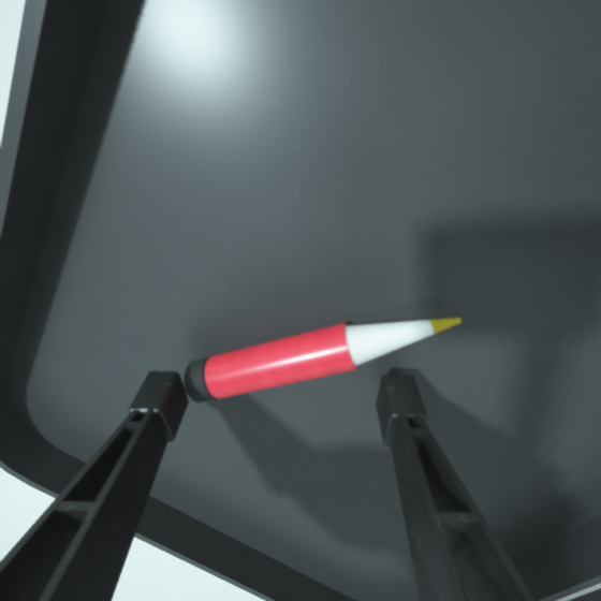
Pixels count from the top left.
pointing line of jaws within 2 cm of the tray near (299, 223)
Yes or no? no
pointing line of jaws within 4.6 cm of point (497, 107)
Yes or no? no
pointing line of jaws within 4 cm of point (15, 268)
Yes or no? no
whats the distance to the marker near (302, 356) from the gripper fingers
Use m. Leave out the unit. 0.019
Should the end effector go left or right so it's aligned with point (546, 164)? right
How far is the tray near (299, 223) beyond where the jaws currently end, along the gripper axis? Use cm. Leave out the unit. 2.0
